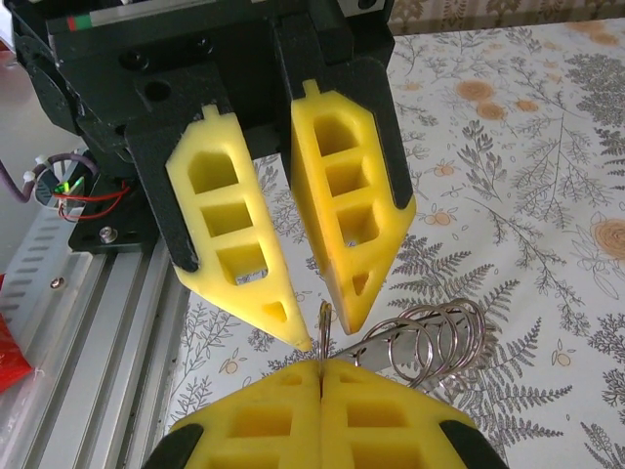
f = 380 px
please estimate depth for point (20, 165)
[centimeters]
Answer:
Close to 38.5 cm.
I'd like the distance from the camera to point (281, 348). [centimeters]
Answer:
Somewhere near 24.6 cm.
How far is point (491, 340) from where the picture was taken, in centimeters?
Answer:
I'd estimate 23.9 cm.
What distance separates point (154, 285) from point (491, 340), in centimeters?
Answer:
About 23.8 cm.
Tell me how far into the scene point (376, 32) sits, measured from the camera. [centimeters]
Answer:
Point (376, 32) sits about 12.7 cm away.
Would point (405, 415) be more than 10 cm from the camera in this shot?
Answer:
nope
